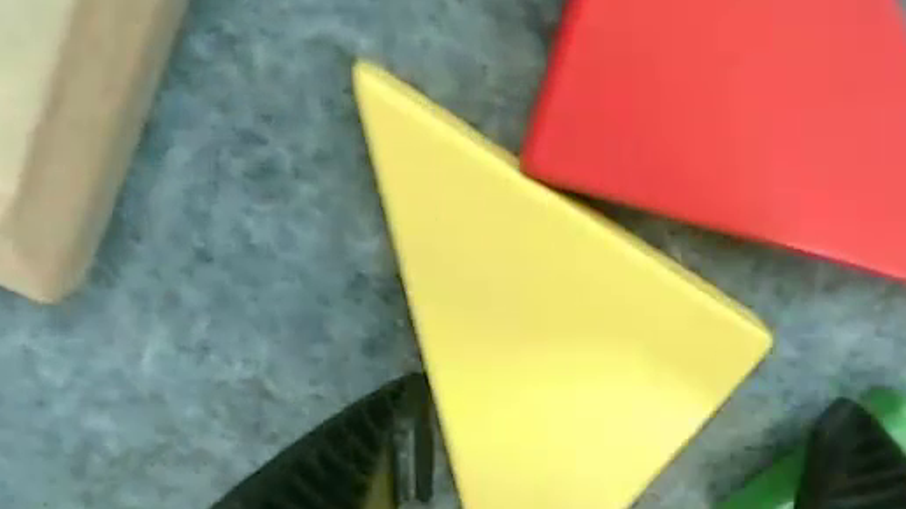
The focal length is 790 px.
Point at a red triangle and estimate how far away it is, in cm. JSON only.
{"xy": [738, 90], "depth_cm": 9.6}
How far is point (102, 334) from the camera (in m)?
0.120
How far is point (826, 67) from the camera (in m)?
0.095
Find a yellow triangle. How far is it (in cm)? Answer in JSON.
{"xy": [578, 353], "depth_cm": 10.8}
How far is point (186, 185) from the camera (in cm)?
11.1
